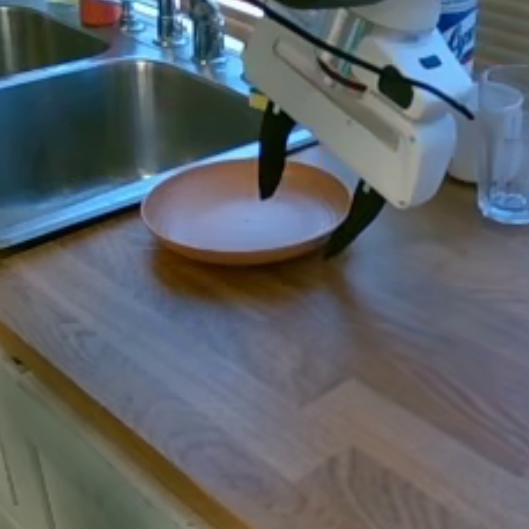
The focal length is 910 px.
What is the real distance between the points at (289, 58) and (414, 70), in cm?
12.9
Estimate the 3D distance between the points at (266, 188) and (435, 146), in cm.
19.4
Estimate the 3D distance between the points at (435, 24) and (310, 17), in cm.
11.2
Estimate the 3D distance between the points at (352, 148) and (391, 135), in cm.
4.0
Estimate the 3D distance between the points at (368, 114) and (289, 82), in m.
0.081
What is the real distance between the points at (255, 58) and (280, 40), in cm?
3.3
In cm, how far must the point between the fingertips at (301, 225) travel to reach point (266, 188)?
4.4
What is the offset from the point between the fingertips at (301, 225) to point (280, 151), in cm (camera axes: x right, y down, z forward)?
-1.6, -6.1, -2.5
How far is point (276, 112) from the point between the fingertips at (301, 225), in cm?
10.1
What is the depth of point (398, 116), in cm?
64.5
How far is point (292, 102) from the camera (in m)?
0.726
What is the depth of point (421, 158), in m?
0.648
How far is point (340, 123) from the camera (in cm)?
69.8
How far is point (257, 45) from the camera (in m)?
0.732
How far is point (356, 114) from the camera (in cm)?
68.7
